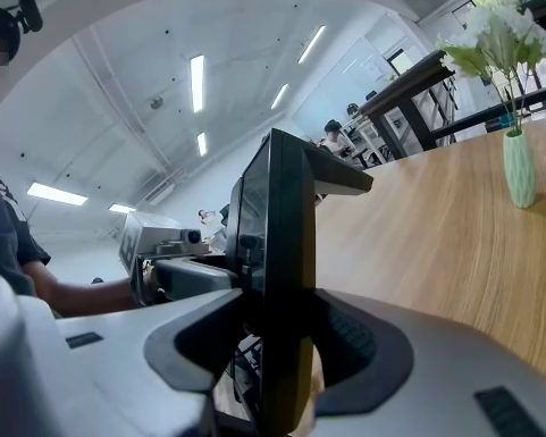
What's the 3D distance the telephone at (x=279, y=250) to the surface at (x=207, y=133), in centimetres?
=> Approximately 521 centimeters
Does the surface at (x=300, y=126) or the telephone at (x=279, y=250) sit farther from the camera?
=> The surface at (x=300, y=126)
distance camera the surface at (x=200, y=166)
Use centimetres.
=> Approximately 494 centimeters
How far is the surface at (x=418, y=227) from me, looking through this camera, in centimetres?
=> Approximately 30 centimeters
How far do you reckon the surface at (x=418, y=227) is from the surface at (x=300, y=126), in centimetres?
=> Approximately 613 centimeters
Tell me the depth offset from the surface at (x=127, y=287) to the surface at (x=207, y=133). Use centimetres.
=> Approximately 415 centimeters
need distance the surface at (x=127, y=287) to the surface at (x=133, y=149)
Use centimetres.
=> Approximately 402 centimeters
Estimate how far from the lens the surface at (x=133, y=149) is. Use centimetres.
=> Approximately 277 centimeters
